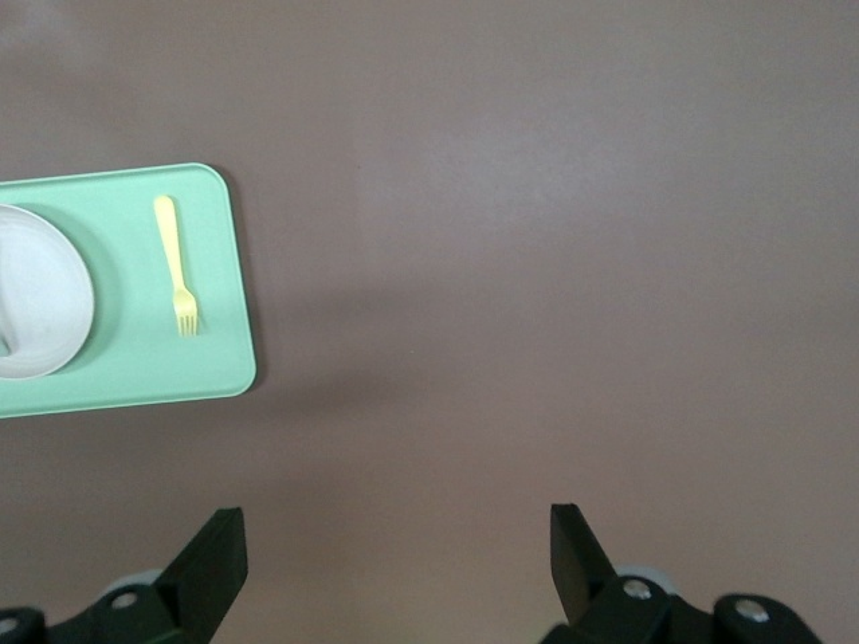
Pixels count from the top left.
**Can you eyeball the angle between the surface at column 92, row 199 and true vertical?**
89°

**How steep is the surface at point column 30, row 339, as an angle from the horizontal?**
3°

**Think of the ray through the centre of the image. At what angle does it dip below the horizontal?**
79°

